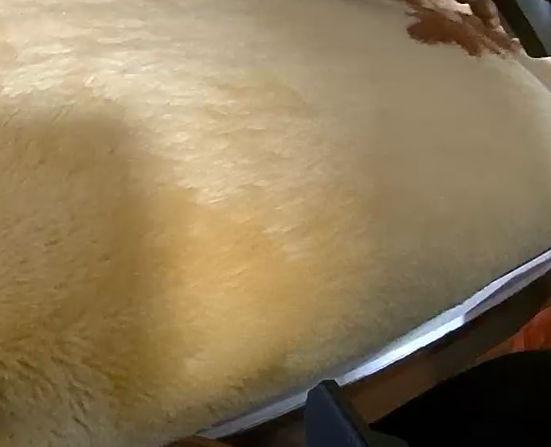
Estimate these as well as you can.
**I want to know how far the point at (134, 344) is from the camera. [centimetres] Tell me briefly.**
11.2 centimeters.

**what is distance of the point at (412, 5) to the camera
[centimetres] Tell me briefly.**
It's roughly 36.7 centimeters from the lens.

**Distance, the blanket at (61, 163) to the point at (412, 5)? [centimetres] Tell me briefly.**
Looks like 34.2 centimeters.

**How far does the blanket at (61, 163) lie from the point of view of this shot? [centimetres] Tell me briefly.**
The blanket at (61, 163) sits about 12.4 centimeters away.

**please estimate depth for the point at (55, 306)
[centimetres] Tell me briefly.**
It's roughly 10.4 centimeters from the lens.

